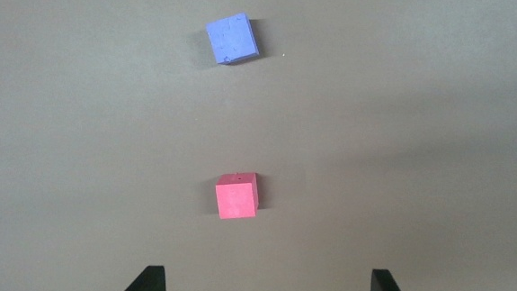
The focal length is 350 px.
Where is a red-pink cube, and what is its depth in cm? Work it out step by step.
Location: (237, 196)
Edge pixels: (235, 174), (238, 218)
Span in pixels = √((238 − 235)² + (218 − 174)²) = 44 px
Actual span ≈ 7.4 cm
Depth = focal length × actual span / span in pixels = 350 × 7.4 / 44 = 58.9 cm
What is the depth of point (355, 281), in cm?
66.8
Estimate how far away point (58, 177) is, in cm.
61.9
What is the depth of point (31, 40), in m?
0.566
